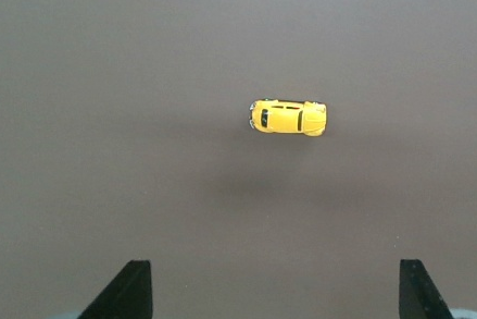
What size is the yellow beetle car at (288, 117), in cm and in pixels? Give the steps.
True span ≈ 10.8 cm
Edge pixels: (250, 115), (326, 119)
Span in the image = √((326 − 250)² + (119 − 115)²) = 76 px
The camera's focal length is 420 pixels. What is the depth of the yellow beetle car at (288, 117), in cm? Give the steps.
Depth = focal length × true span ÷ span in the image = 420 × 10.8 ÷ 76 = 59.7 cm
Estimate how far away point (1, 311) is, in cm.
67.6
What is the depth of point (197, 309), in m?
0.676
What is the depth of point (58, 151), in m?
0.628
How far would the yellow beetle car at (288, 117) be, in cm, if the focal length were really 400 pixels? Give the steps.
Depth = focal length × true span ÷ span in the image = 400 × 10.8 ÷ 76 = 56.8 cm
